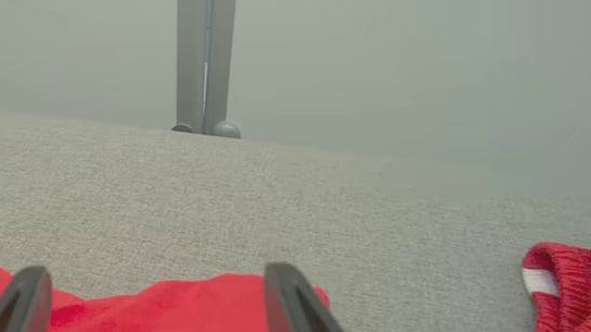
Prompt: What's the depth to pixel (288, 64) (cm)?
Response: 67.1

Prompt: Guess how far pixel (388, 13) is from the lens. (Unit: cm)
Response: 63.9

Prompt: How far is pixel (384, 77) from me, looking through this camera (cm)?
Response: 67.2

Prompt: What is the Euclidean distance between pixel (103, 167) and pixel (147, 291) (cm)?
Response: 15.3

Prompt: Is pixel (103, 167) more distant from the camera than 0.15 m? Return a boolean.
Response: true

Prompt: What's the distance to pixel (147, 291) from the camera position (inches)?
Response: 9.5

